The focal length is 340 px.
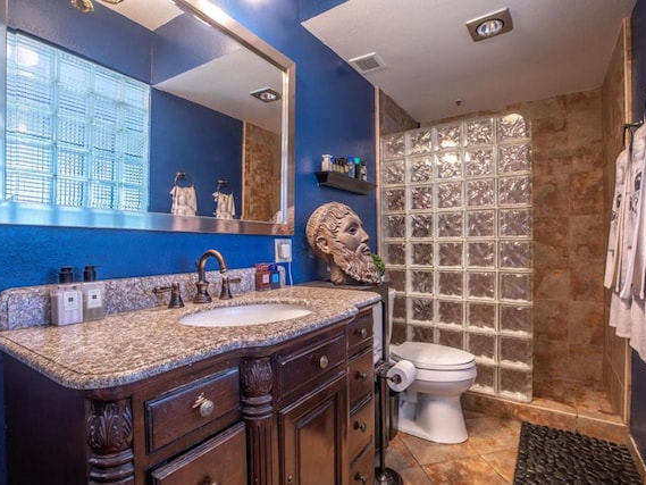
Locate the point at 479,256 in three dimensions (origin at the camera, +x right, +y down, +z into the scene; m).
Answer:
(0.99, 0.09, 2.13)

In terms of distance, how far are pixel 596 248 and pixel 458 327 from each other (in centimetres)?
130

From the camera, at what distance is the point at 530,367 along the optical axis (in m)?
2.02

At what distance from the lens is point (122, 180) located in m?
1.08

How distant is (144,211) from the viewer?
113 cm

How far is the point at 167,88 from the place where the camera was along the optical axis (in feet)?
3.99

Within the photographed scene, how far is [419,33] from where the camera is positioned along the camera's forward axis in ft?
6.19

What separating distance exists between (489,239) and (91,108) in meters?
2.06

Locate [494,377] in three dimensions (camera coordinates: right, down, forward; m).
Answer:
(1.08, 0.85, 2.11)

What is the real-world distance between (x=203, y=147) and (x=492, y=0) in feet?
5.04

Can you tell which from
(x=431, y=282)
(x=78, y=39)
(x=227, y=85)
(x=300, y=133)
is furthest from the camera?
(x=431, y=282)

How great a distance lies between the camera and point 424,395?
1.96m

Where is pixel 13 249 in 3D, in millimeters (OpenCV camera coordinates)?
(-775, 17, 869)

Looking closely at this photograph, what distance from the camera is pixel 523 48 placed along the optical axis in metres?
2.00

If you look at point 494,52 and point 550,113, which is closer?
point 494,52

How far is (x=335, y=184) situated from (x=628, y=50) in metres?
1.67

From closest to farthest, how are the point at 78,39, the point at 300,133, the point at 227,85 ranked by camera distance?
1. the point at 78,39
2. the point at 227,85
3. the point at 300,133

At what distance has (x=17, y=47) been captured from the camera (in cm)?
89

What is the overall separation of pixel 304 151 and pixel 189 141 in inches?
27.8

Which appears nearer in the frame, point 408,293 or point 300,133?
point 300,133

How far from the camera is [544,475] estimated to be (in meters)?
1.57

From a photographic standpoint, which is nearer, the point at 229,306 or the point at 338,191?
the point at 229,306

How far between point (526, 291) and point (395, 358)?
873 mm
